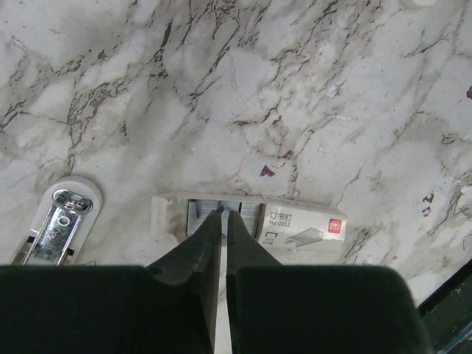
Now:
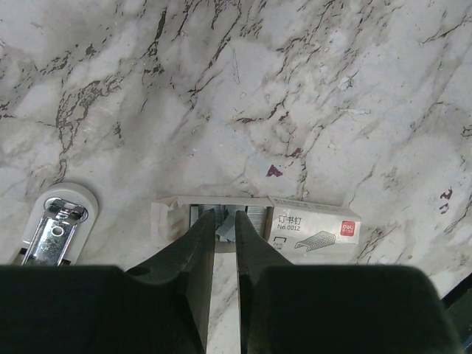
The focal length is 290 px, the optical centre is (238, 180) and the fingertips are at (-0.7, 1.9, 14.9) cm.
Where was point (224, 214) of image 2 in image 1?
[220, 209]
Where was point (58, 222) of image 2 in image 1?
[65, 212]
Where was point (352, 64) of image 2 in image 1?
[339, 74]
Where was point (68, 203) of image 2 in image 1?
[75, 195]
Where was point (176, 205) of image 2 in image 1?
[175, 200]
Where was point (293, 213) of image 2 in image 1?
[284, 210]
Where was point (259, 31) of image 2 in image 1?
[256, 42]
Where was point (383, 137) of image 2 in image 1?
[369, 142]
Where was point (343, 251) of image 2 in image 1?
[331, 247]
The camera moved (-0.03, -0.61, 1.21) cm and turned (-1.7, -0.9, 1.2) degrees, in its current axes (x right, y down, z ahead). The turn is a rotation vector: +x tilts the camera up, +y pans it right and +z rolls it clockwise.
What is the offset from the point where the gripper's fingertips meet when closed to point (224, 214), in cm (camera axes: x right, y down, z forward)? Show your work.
In image 1: (220, 209)
Lens distortion: small, but there's too little parallax to triangulate reliably
Depth ≈ 15.6 cm
Right of the camera = (x - centre x) * depth / focal length = (224 - 238) * 15.6 / 290 = -0.8 cm
Down from the camera = (y - centre y) * depth / focal length = (214 - 180) * 15.6 / 290 = 1.8 cm
From the fingertips = (right, down, depth) - fingertips = (-0.8, 1.8, 15.6) - (-0.7, 1.9, 14.9) = (-0.1, -0.1, 0.7) cm
If I closed now, would that point be between the fingertips? yes
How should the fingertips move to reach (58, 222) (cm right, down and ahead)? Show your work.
In image 1: (65, 212)
Lens distortion: small
With the camera's turn undone = (65, 212) rotated by (1.7, 0.9, -1.2) degrees = (72, 207)
Shift in y = 207 - 222 = -15 px
Pixels from centre = 207 - 180 = 27 px
Depth = (focal length * move down - pixels from centre * move ahead) / shift = (290 * (-0.61) - 27 * 1.21) / (-15) = (-176.9 - 32.67) / (-15) = -209.57 / (-15) = 14.0 cm
Right of the camera = (x - centre x) * depth / focal length = (58 - 238) * 14.0 / 290 = -8.7 cm
Down from the camera = (y - centre y) * depth / focal length = (222 - 180) * 14.0 / 290 = 2.0 cm
From the fingertips = (right, down, depth) - fingertips = (-8.7, 2.0, 14.0) - (-0.7, 1.9, 14.9) = (-8.0, 0.1, -0.9) cm
If I closed now, would that point be between the fingertips? no
